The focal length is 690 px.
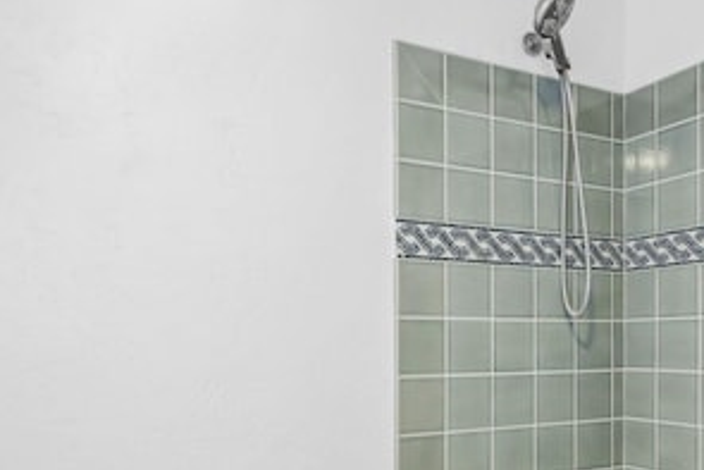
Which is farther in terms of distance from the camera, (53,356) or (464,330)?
(464,330)

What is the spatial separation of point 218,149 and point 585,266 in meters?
1.02

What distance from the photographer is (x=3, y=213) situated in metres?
1.37

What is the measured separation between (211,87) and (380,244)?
502 mm

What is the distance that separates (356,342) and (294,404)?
206 mm

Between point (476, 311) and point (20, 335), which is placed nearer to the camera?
point (20, 335)

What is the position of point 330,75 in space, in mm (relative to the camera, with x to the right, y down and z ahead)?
(-40, -356, 1673)

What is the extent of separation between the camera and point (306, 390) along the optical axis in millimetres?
1549

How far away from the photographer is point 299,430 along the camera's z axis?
1529 millimetres

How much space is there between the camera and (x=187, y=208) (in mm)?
1496

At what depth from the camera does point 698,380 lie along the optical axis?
170 centimetres

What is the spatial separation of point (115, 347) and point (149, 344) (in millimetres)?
62

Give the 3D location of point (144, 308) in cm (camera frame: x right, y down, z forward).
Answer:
(-41, 16, 143)

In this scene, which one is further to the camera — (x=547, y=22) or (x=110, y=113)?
(x=547, y=22)

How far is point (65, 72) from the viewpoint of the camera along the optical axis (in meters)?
1.44

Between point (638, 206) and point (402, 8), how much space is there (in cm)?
85

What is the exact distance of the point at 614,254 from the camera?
1.96 metres

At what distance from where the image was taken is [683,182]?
1.82 metres

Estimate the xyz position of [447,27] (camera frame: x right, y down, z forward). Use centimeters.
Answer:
(25, -51, 181)

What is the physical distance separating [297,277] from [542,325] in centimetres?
69

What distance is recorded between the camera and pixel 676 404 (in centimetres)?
175
